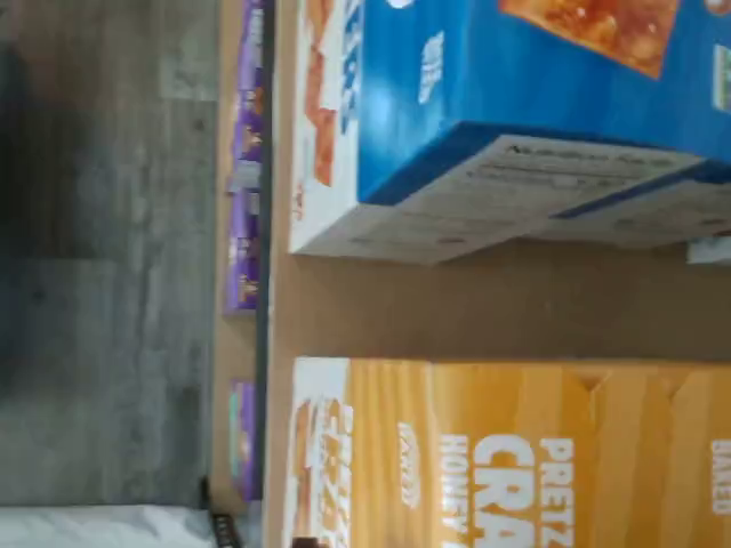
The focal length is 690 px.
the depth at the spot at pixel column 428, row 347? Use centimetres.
It's about 34.5 centimeters away.
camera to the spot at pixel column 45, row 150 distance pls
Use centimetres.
Depth: 98.4 centimeters.
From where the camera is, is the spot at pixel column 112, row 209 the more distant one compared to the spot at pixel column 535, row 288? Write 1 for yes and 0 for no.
1
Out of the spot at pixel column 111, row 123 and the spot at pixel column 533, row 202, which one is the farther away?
The spot at pixel column 111, row 123 is farther.
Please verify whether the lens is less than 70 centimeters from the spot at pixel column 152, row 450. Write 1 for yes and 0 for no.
0
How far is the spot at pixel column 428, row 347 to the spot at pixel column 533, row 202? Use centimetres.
Straight line: 16.1 centimeters.
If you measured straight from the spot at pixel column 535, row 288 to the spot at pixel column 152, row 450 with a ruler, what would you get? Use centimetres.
Close to 77.9 centimeters.
